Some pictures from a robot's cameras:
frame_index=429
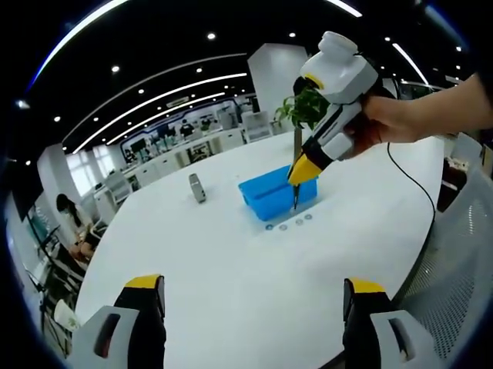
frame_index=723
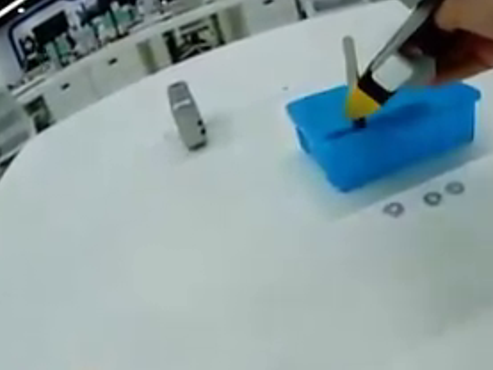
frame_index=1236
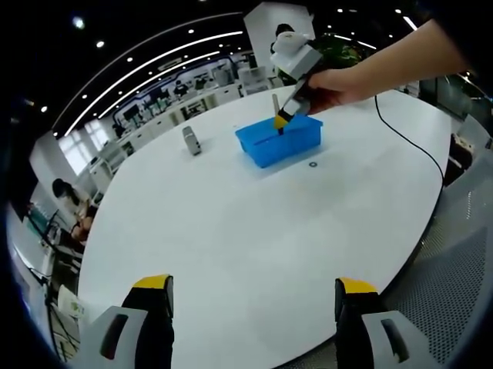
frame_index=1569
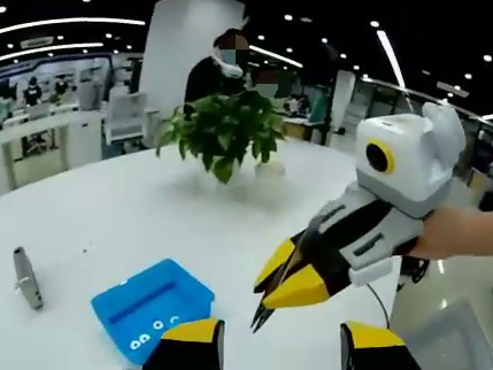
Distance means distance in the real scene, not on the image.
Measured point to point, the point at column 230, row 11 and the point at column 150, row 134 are 205.0 centimetres apart.
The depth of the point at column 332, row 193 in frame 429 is 36.9 centimetres.
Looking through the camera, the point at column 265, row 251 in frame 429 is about 27.0 centimetres away.
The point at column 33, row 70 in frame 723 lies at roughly 467.4 centimetres from the camera.
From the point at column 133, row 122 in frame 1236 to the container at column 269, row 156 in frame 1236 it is 552.2 centimetres.
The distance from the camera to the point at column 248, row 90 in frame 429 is 473.6 centimetres.
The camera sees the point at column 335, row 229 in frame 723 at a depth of 28.4 centimetres.
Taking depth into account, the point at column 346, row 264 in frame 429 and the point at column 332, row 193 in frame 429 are 20.8 centimetres apart.
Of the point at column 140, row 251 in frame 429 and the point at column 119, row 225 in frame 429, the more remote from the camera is the point at column 119, row 225 in frame 429.
